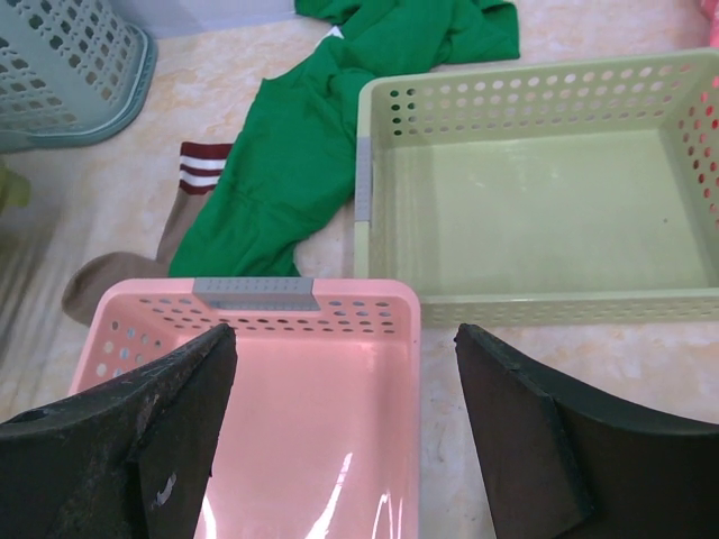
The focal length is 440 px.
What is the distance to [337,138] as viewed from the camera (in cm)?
41.3

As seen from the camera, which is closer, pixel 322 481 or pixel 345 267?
pixel 322 481

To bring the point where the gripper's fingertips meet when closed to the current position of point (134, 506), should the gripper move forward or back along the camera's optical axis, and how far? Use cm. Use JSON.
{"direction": "back", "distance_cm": 7.0}

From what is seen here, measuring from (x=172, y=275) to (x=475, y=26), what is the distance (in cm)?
40.5

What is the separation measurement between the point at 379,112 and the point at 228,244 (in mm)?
183

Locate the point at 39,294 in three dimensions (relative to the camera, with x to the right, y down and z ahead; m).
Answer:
(-0.324, 0.022, 0.442)

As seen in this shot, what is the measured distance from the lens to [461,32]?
471 millimetres

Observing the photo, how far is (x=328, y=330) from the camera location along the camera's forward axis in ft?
1.051

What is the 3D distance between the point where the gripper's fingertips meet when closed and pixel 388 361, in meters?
0.185

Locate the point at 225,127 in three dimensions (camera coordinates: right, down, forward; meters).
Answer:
(-0.153, -0.166, 0.499)

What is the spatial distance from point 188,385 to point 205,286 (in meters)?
0.185

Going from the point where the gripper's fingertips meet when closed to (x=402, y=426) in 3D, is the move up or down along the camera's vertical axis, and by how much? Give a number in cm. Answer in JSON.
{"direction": "down", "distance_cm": 8.8}

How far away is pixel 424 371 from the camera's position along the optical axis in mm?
354

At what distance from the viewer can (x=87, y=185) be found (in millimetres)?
494

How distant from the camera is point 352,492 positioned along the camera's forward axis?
11.97 inches

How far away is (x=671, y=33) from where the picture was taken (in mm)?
460

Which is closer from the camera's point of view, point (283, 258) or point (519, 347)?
point (519, 347)

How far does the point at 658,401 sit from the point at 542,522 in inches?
11.84

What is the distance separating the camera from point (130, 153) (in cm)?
50.6

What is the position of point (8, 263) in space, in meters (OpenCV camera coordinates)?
(-0.375, -0.010, 0.465)

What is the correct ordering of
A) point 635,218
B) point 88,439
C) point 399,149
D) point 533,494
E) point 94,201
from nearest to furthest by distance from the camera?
1. point 88,439
2. point 533,494
3. point 635,218
4. point 399,149
5. point 94,201

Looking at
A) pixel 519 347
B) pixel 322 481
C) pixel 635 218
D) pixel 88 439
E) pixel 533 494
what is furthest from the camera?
pixel 635 218

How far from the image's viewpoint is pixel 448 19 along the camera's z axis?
18.34 inches

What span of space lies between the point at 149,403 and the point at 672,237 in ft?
1.369

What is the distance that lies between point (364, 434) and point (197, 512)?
0.697ft

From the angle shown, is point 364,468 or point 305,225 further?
point 305,225

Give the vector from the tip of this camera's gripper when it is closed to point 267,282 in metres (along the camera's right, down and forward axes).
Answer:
(-0.053, -0.014, 0.123)
